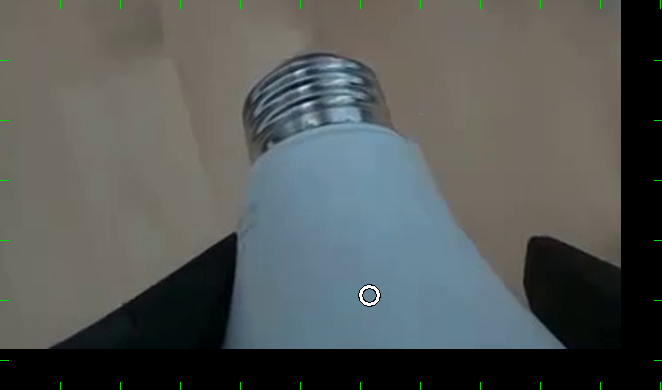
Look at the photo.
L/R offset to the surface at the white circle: left: 0.7 cm
